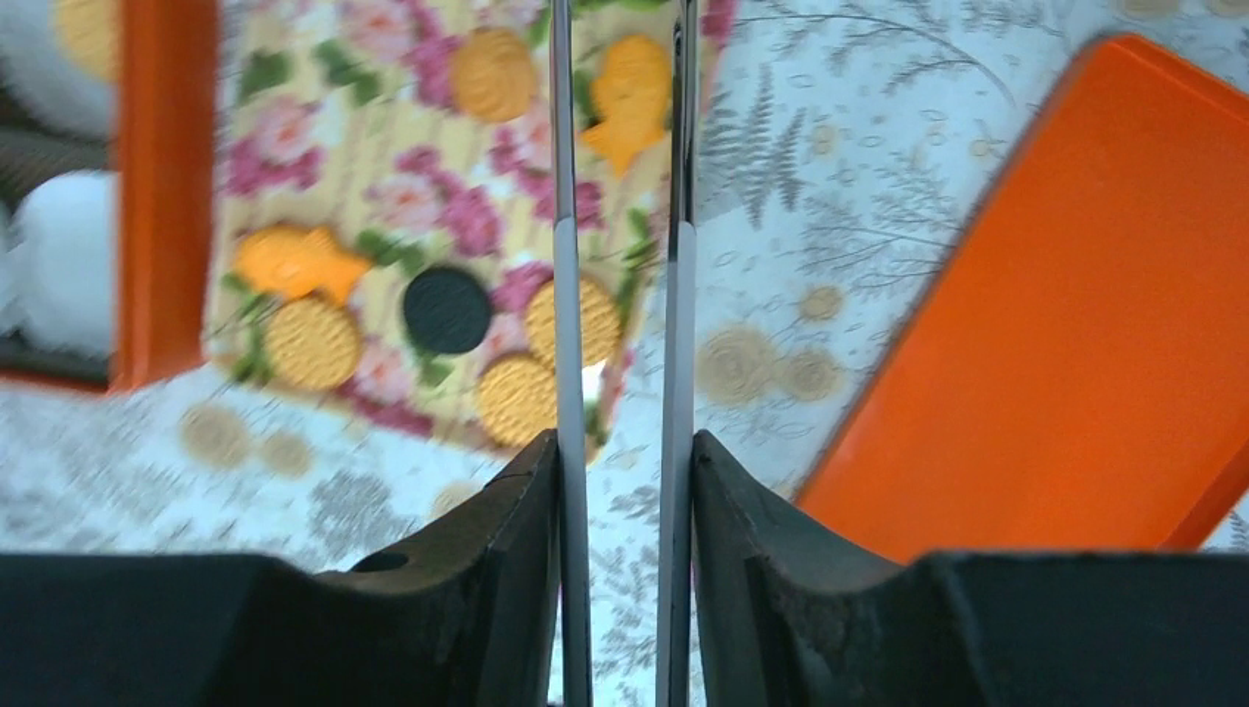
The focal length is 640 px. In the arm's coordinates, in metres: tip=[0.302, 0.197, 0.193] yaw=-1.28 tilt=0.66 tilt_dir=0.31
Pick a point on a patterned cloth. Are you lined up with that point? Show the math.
Patterned cloth: at (878, 95)
Spot straight below the gripper: (638, 321)
Gap right in the image ≈ 0.117 m
Gap up in the image ≈ 0.108 m
Image right, in the arm's axes = (cos(yaw), sin(yaw)) = (cos(-1.28), sin(-1.28)) = (0.287, -0.958)
Image up, in the arm's axes = (-sin(yaw), cos(yaw)) = (0.958, 0.287)
Move = gap right · image right + gap up · image up = 0.117 · (0.287, -0.958) + 0.108 · (0.958, 0.287) = (0.137, -0.081) m
Goal = tip + move = (0.302, 0.197) + (0.137, -0.081) = (0.439, 0.116) m
Length of the move = √(0.137² + (-0.081)²) = 0.159 m
Lined up (within 0.02 m)? 0.159 ≥ 0.02, so no
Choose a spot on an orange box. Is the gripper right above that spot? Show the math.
Orange box: at (1047, 427)
Spot straight below the gripper: (638, 321)
Gap right in the image ≈ 0.221 m
Gap up in the image ≈ -0.062 m
Image right, in the arm's axes = (cos(yaw), sin(yaw)) = (cos(-1.28), sin(-1.28)) = (0.287, -0.958)
Image up, in the arm's axes = (-sin(yaw), cos(yaw)) = (0.958, 0.287)
Move = gap right · image right + gap up · image up = 0.221 · (0.287, -0.958) + (-0.062) · (0.958, 0.287) = (0.004, -0.230) m
Goal = tip + move = (0.302, 0.197) + (0.004, -0.230) = (0.306, -0.033) m
Length of the move = √(0.004² + (-0.230)²) = 0.230 m
Lined up (within 0.02 m)? 0.230 ≥ 0.02, so no
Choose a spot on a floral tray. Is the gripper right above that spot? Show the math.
Floral tray: at (357, 155)
Spot straight below the gripper: (638, 321)
Gap right in the image ≈ -0.137 m
Gap up in the image ≈ 0.083 m
Image right, in the arm's axes = (cos(yaw), sin(yaw)) = (cos(-1.28), sin(-1.28)) = (0.287, -0.958)
Image up, in the arm's axes = (-sin(yaw), cos(yaw)) = (0.958, 0.287)
Move = gap right · image right + gap up · image up = -0.137 · (0.287, -0.958) + 0.083 · (0.958, 0.287) = (0.040, 0.155) m
Goal = tip + move = (0.302, 0.197) + (0.040, 0.155) = (0.342, 0.352) m
Length of the move = √(0.040² + 0.155²) = 0.160 m
Lined up (within 0.02 m)? 0.160 ≥ 0.02, so no
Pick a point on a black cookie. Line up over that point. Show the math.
Black cookie: at (448, 310)
Spot straight below the gripper: (638, 321)
Gap right in the image ≈ -0.094 m
Gap up in the image ≈ 0.006 m
Image right, in the arm's axes = (cos(yaw), sin(yaw)) = (cos(-1.28), sin(-1.28)) = (0.287, -0.958)
Image up, in the arm's axes = (-sin(yaw), cos(yaw)) = (0.958, 0.287)
Move = gap right · image right + gap up · image up = -0.094 · (0.287, -0.958) + 0.006 · (0.958, 0.287) = (-0.021, 0.092) m
Goal = tip + move = (0.302, 0.197) + (-0.021, 0.092) = (0.281, 0.289) m
Length of the move = √((-0.021)² + 0.092²) = 0.094 m
Lined up to begin with (within 0.02 m)? 0.094 ≥ 0.02, so no
